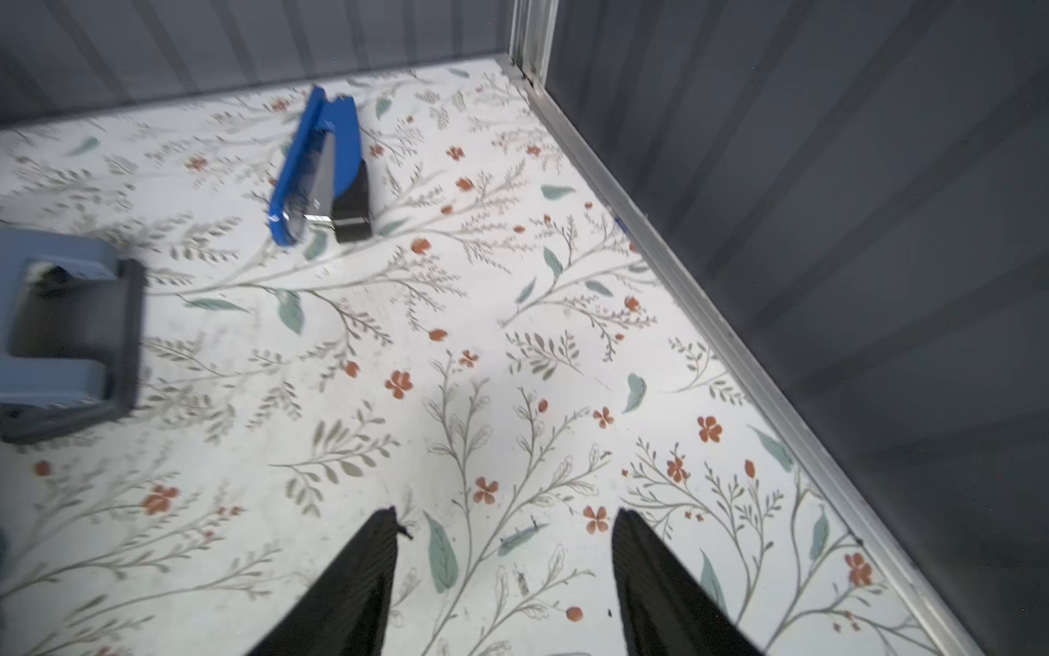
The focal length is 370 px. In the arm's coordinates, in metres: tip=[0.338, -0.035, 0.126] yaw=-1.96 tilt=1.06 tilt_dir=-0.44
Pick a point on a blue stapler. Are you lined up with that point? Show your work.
Blue stapler: pixel (317, 164)
Going straight down, the gripper lands at: (490, 559)
Gap right in the picture ≈ -0.142 m
Gap up in the picture ≈ 0.235 m
Picture right, in the arm's axes = (cos(yaw), sin(yaw)) = (cos(-1.96), sin(-1.96)) = (-0.379, -0.925)
Picture up, in the arm's axes = (-sin(yaw), cos(yaw)) = (0.925, -0.379)
Move = gap right * picture right + gap up * picture up = -0.142 * (-0.379, -0.925) + 0.235 * (0.925, -0.379) = (0.271, 0.042) m
Goal = tip + move = (0.338, -0.035) + (0.271, 0.042) = (0.609, 0.007) m
Distance to move = sqrt(0.271^2 + 0.042^2) = 0.274 m
Lined up (within 0.02 m)? 0.274 >= 0.02, so no
